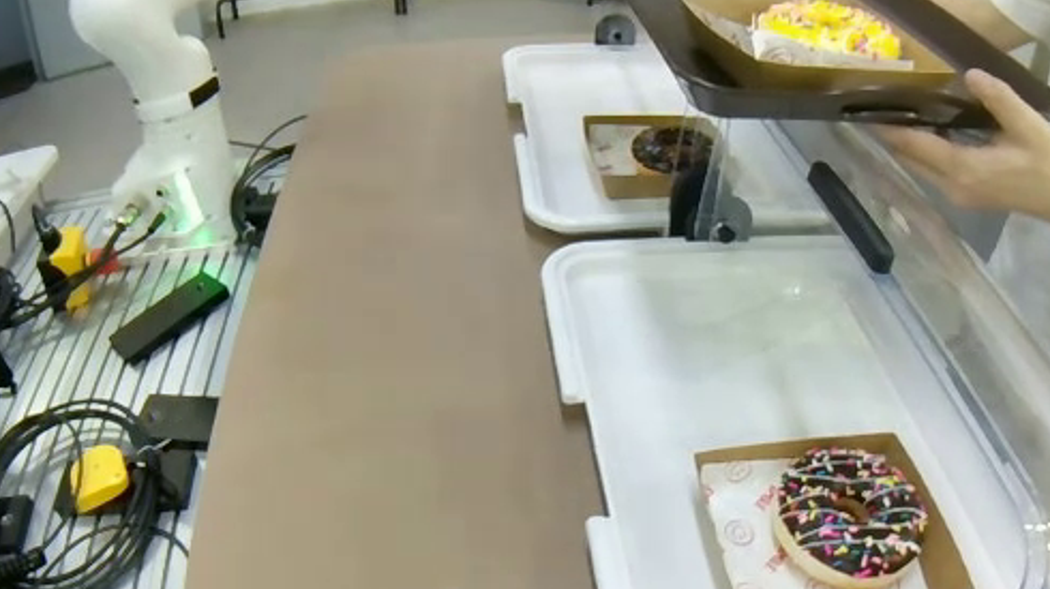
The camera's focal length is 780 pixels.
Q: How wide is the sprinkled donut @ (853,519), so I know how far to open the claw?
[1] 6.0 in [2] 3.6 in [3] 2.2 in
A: 2
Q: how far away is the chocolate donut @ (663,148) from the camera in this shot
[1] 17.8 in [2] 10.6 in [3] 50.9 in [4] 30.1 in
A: 4
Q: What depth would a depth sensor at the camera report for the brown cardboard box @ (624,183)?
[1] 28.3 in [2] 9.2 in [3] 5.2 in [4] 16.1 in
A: 1
